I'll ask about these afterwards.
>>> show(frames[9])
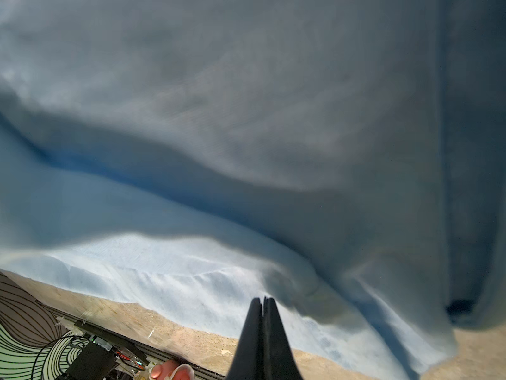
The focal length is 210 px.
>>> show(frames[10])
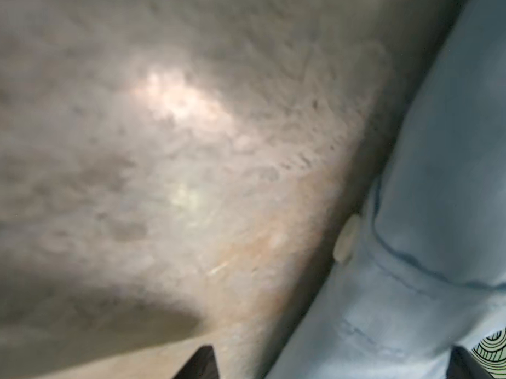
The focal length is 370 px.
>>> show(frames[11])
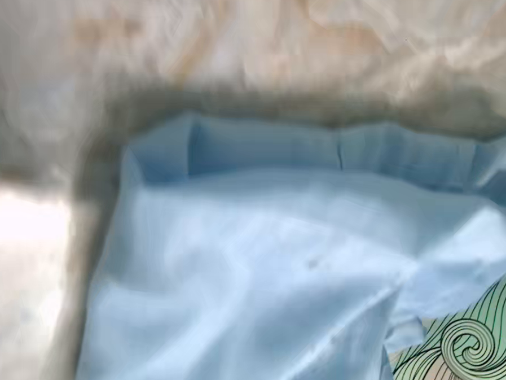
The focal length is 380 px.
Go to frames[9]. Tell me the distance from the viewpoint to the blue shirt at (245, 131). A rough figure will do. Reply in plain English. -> Measured from the camera, the blue shirt at (245, 131) is 63mm away.
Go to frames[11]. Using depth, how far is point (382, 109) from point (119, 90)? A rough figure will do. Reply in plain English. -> distance from point (382, 109) to point (119, 90) is roughly 99mm
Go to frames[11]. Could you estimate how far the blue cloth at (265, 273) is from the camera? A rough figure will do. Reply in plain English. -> The depth of the blue cloth at (265, 273) is 118mm.
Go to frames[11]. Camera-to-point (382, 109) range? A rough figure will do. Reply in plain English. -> The camera depth at point (382, 109) is 146mm.
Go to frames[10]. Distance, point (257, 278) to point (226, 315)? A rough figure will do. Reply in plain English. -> Going straight from point (257, 278) to point (226, 315) covers 15mm.
